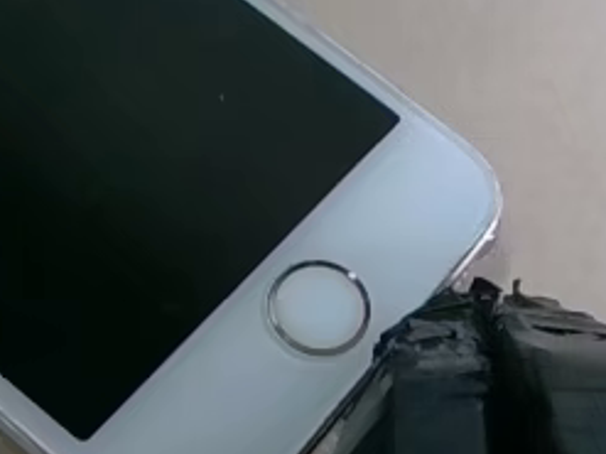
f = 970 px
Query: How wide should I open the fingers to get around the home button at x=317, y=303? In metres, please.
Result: about 0.011 m
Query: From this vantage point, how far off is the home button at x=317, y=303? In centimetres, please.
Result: about 10.4 cm
